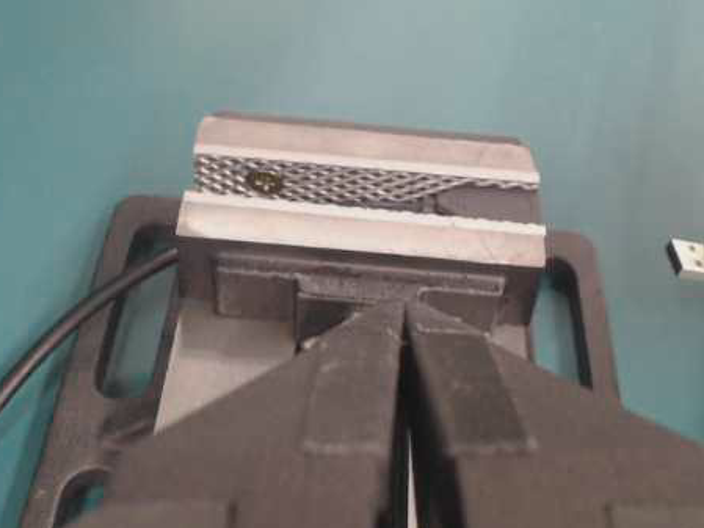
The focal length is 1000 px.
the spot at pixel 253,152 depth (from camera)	29.5cm
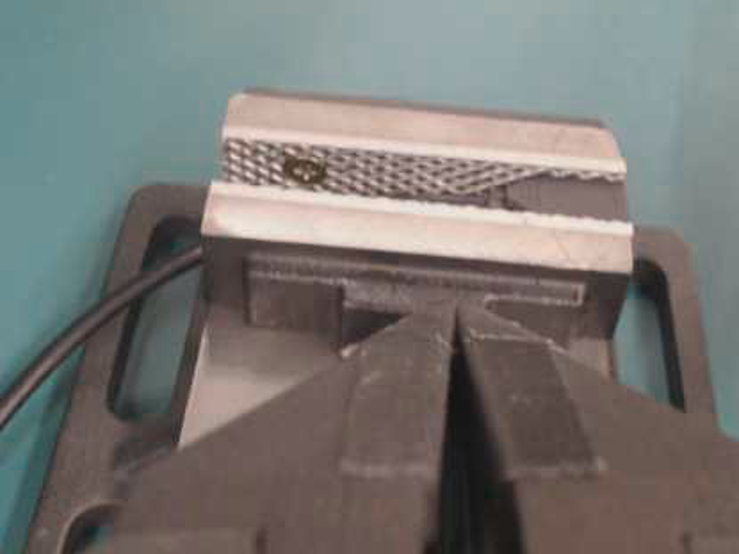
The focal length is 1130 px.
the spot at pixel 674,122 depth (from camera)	38.6cm
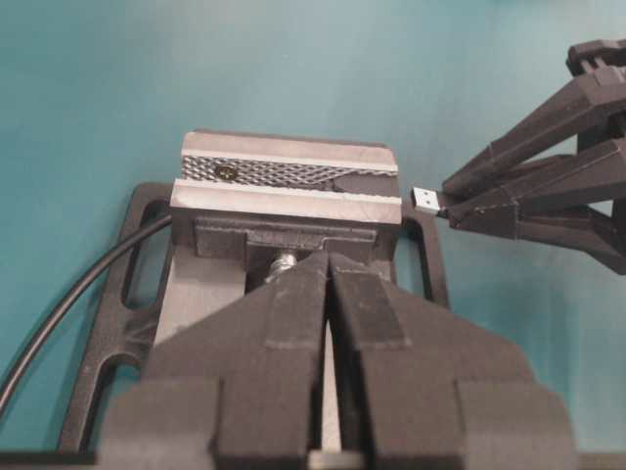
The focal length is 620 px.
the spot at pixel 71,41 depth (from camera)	43.7cm
